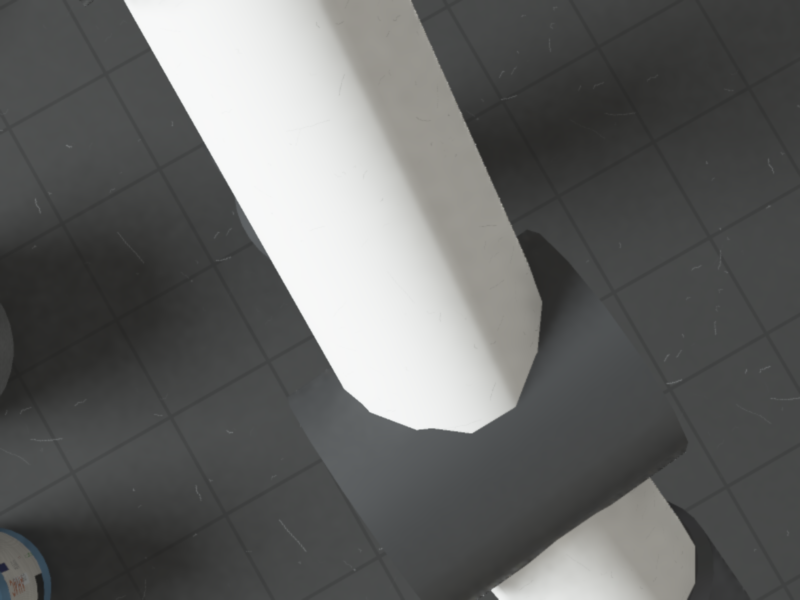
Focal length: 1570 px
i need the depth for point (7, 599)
~68.1cm
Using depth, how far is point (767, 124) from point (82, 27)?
~34.4cm
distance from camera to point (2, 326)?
~75.7cm
